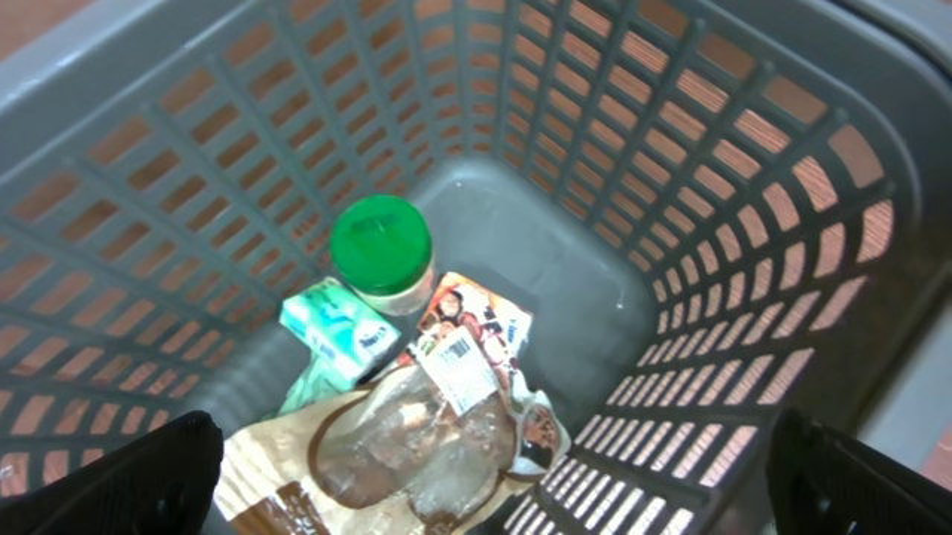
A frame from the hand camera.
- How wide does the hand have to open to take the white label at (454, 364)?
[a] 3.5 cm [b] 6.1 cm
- a
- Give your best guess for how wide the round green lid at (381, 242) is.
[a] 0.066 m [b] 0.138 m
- a
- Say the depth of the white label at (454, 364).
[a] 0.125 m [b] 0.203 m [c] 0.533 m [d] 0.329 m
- d
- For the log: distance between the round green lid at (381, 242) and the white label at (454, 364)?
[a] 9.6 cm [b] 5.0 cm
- a
